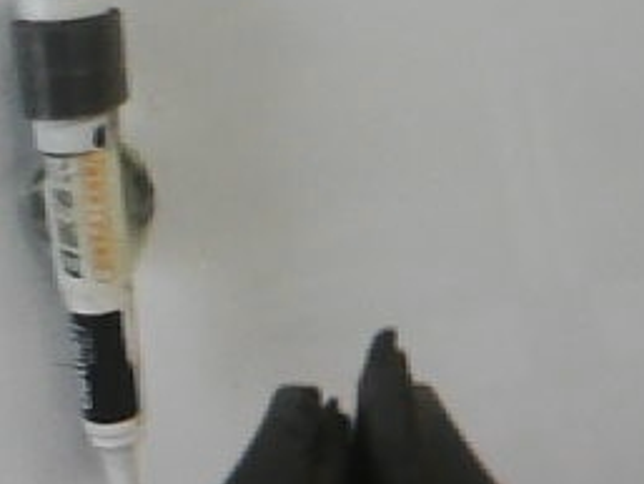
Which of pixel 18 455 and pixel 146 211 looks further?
pixel 18 455

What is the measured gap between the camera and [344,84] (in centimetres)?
30.9

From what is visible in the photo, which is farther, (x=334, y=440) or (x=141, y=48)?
(x=141, y=48)

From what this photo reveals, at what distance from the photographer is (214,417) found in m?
0.341

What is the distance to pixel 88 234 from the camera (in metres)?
0.282

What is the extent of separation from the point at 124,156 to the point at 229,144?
31 millimetres

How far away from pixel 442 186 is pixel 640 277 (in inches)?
2.63

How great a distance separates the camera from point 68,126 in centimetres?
27.1

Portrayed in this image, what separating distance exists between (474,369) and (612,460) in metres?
0.056

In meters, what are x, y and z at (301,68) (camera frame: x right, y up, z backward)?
(-0.005, 0.043, -0.306)

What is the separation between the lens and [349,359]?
1.121 ft

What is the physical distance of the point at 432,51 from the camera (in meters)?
0.310

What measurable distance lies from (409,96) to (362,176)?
0.080 feet

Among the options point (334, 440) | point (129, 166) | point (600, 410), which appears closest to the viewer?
point (334, 440)

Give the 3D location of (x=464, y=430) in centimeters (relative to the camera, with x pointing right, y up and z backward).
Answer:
(4.1, -5.4, -35.7)

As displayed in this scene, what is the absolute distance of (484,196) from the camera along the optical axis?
329 mm

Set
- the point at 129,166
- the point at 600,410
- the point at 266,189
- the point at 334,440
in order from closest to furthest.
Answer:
the point at 334,440 → the point at 129,166 → the point at 266,189 → the point at 600,410

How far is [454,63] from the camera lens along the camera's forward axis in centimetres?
31.3

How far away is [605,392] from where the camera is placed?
360 mm

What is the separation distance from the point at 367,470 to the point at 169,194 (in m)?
0.204

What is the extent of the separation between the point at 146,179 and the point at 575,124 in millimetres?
114

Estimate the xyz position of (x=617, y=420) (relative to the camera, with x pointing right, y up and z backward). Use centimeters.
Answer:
(8.8, -5.3, -36.4)

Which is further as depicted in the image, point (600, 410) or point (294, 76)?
point (600, 410)
